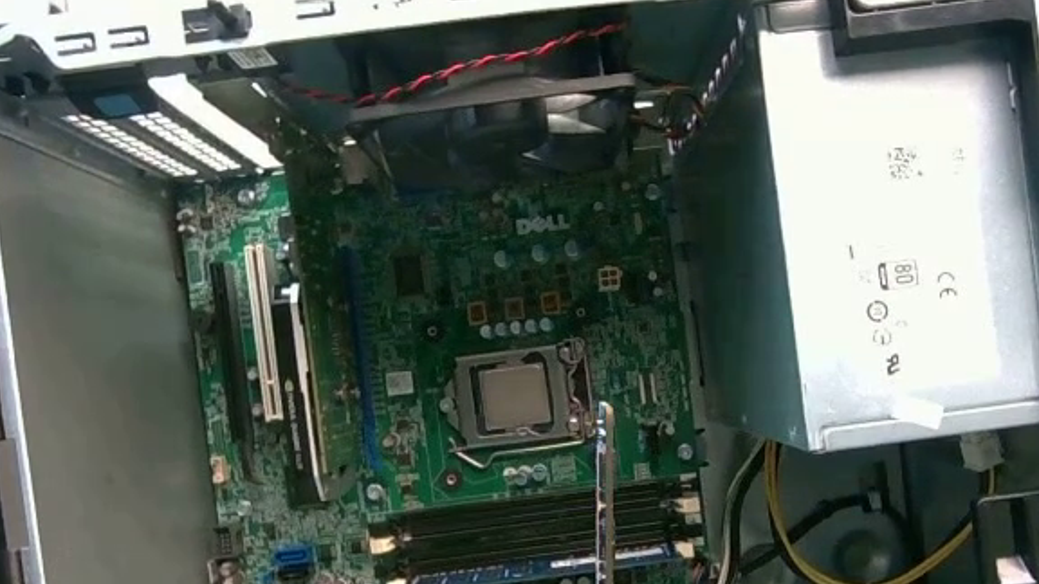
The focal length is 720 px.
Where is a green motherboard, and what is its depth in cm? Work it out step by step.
Location: (473, 321)
Opposite edges: (205, 409), (687, 358)
Span in pixels = √((687 − 205)² + (409 − 358)²) = 485 px
True span ≈ 24.4 cm
Distance from the camera = focal length × true span ÷ span in pixels = 720 × 24.4 ÷ 485 = 36.2 cm
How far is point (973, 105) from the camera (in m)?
0.22
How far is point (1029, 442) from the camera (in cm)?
25.5
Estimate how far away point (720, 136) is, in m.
0.28
